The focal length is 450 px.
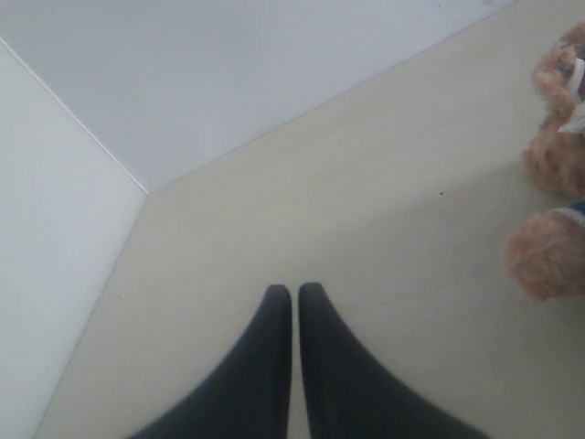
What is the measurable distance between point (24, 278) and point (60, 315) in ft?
0.19

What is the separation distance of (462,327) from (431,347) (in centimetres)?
2.2

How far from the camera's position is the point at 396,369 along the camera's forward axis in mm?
278

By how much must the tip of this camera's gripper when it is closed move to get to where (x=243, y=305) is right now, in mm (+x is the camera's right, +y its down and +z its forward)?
(-43, 61, 275)

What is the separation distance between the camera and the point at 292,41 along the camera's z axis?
0.55 meters

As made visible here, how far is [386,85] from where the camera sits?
0.57m

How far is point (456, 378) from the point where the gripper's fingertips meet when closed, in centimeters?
17.9

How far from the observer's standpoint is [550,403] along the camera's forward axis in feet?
0.74

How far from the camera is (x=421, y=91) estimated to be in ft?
1.68

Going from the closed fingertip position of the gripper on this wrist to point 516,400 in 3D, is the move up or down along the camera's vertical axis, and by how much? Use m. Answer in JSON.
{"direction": "down", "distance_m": 0.071}

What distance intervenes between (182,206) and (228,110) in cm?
14.5

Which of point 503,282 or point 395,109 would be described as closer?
point 503,282

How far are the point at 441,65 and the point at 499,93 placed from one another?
0.12 metres

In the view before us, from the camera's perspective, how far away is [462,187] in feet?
1.20

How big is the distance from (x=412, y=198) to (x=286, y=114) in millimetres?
279

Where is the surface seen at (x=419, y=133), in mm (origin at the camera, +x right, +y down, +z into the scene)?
(129, -66, 454)

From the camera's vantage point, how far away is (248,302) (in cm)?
39.4

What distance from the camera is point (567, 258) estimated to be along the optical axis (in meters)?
0.23

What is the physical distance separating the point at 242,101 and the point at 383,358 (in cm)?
41.2

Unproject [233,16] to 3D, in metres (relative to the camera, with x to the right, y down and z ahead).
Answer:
(-0.067, -0.215, 0.533)

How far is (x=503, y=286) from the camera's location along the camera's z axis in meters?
0.28

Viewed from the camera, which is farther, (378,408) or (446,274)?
(446,274)

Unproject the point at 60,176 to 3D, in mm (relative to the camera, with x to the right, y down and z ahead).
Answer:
(-291, -28, 574)

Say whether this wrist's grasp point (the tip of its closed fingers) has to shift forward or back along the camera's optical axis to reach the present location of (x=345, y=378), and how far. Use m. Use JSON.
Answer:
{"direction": "back", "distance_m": 0.046}

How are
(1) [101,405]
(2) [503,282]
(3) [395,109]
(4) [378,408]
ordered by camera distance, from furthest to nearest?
(3) [395,109] > (1) [101,405] > (2) [503,282] > (4) [378,408]

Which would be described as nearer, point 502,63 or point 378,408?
point 378,408

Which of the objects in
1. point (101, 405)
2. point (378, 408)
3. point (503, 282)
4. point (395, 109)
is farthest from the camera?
point (395, 109)
